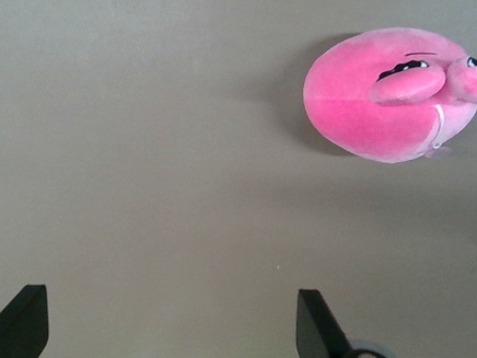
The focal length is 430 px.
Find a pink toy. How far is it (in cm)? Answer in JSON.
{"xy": [388, 93], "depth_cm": 38.0}
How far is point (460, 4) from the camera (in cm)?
52.2
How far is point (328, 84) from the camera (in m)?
0.47
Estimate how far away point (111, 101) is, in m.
0.60
